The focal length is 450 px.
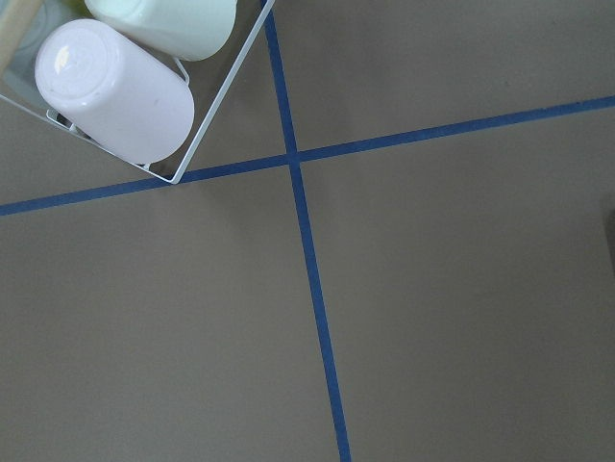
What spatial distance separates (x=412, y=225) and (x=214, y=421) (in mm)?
253

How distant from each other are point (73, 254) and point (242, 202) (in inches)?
6.49

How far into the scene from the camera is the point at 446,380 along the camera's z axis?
40.2 cm

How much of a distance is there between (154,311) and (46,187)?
15.5 centimetres

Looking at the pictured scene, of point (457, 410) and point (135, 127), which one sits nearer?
point (135, 127)

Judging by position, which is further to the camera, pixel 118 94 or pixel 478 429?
pixel 478 429

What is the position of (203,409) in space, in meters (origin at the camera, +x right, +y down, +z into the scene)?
(-0.095, 0.160, 0.407)

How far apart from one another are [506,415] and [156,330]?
32.6cm

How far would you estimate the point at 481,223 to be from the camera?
40.6 cm

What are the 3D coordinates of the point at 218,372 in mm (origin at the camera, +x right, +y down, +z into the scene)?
(-82, 126, 408)

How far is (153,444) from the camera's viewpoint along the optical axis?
407 mm

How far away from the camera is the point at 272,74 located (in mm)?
417

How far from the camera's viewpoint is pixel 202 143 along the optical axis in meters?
0.417

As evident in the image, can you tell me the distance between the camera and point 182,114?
0.314 metres

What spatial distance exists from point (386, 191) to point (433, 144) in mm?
61

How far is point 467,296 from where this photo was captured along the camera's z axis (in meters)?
0.404

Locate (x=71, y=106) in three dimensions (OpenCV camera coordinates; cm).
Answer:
(-13.7, -7.3, 25.8)

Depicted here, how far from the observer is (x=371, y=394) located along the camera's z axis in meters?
0.403

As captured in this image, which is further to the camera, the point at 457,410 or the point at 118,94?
the point at 457,410

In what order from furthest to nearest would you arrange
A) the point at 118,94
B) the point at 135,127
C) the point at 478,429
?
the point at 478,429, the point at 135,127, the point at 118,94

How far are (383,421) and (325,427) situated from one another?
5.3 centimetres

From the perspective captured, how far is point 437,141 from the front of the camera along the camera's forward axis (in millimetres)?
410

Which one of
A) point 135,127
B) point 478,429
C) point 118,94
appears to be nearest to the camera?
point 118,94
